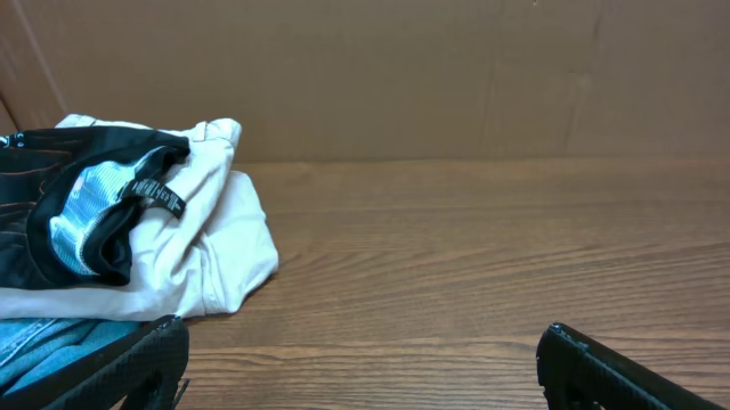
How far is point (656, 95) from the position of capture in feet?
1.908

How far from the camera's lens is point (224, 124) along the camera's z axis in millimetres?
456

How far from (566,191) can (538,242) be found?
0.486 feet

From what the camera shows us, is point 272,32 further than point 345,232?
Yes

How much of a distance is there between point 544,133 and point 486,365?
456 millimetres

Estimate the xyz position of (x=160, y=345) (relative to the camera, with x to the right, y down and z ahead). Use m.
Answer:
(-0.046, 0.032, 0.083)

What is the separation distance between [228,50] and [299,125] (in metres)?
0.147

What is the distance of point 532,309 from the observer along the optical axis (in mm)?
330

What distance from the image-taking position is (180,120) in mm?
586

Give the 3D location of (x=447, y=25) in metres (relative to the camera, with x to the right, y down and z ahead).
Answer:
(0.115, -0.256, 0.522)

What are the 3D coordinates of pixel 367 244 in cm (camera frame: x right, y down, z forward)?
(0.2, 4.3, 41.9)

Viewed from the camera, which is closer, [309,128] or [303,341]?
[303,341]

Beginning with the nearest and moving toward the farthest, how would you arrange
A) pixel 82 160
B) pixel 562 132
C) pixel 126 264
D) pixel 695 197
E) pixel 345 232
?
1. pixel 126 264
2. pixel 82 160
3. pixel 345 232
4. pixel 695 197
5. pixel 562 132

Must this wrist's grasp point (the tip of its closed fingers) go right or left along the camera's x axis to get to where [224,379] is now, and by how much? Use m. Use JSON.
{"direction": "left", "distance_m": 0.104}

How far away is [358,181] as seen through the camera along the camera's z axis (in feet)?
1.826

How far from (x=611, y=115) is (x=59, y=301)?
0.738m

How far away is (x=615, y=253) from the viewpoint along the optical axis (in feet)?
1.305

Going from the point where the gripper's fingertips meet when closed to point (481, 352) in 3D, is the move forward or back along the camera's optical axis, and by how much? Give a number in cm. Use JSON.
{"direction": "forward", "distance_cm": 19.5}

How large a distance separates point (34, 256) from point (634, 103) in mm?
772

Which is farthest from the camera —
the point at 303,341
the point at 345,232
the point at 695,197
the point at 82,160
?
the point at 695,197

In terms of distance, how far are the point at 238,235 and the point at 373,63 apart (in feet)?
1.069

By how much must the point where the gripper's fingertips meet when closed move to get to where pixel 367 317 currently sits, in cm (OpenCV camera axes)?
(0.2, 6.3, 22.8)

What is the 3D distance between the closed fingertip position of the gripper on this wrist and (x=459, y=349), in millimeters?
227

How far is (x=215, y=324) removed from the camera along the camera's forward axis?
31.8 cm

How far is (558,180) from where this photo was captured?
554mm

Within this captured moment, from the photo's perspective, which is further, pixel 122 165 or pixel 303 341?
pixel 122 165

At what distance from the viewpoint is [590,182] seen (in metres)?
0.545
